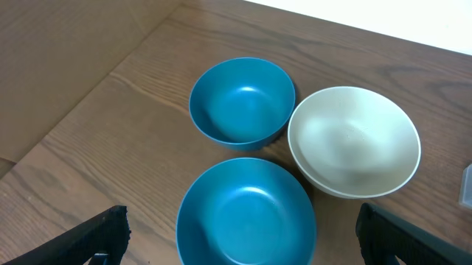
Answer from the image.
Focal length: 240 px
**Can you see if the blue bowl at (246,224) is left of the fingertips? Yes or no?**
no

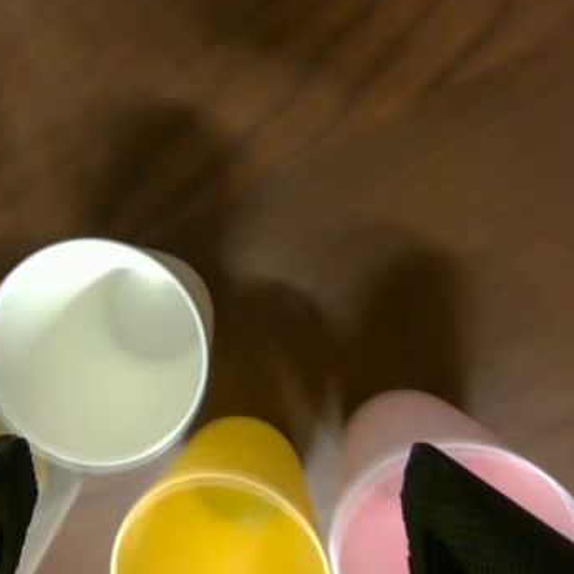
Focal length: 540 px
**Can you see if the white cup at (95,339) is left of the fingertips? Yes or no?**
yes

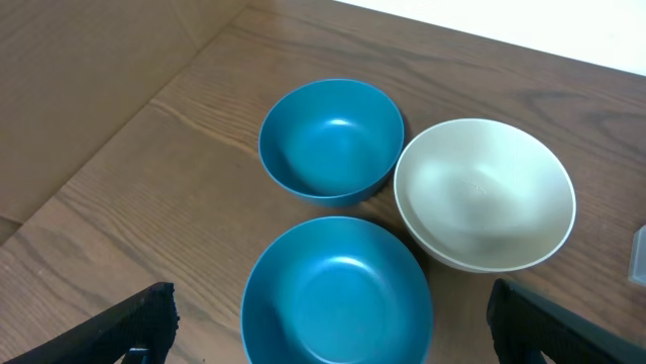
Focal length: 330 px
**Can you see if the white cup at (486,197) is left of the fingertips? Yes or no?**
no

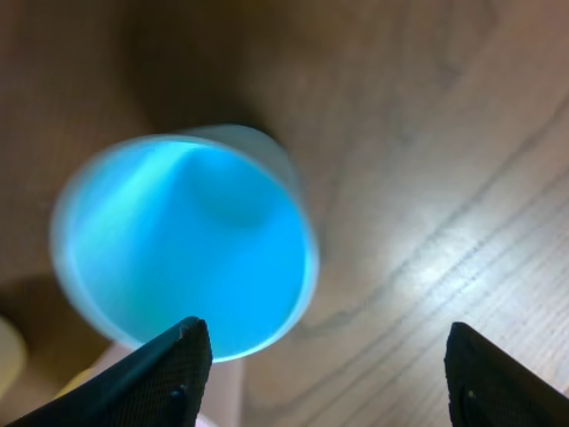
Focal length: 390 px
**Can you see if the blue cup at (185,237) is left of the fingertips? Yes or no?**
yes

